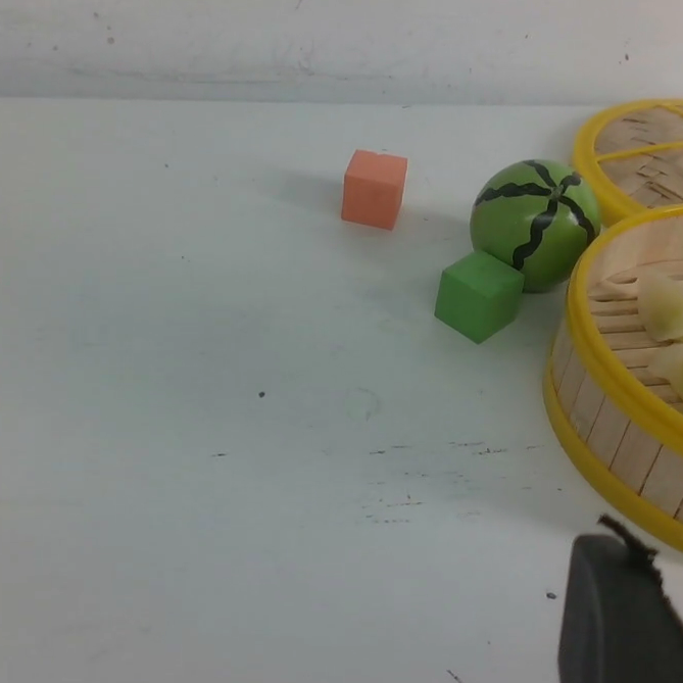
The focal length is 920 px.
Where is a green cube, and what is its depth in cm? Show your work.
Location: (480, 296)
Edges: (458, 331), (498, 260)
Span in the image = sqrt((498 - 458)^2 + (331 - 260)^2) = 81 px
True span ≈ 4.6 cm
Depth = focal length * true span / span in the image = 920 * 4.6 / 81 = 52.2 cm
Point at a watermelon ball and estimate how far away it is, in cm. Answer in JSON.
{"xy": [535, 224], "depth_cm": 52.2}
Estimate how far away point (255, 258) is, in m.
0.575
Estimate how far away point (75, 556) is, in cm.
39.6
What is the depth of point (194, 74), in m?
0.734
